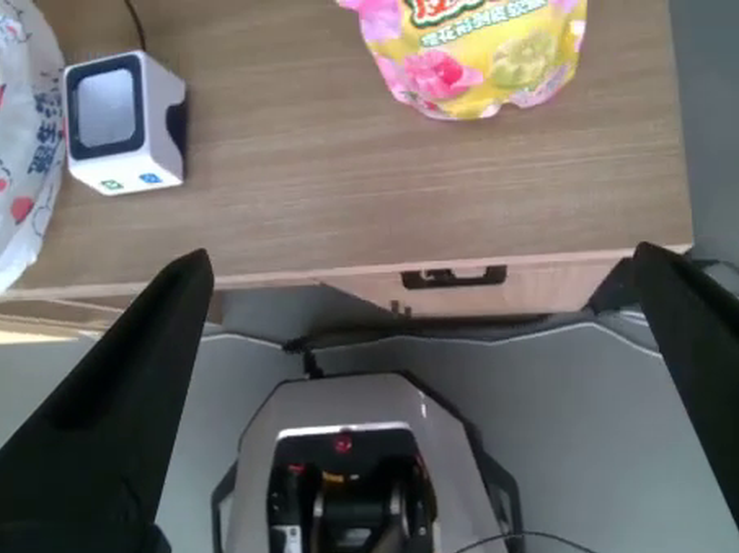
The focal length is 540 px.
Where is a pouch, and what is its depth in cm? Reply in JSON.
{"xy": [485, 48], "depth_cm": 37.5}
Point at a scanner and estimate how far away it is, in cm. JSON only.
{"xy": [118, 121], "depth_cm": 49.1}
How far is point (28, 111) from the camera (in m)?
0.525
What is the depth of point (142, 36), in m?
0.568
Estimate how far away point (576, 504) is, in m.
1.100
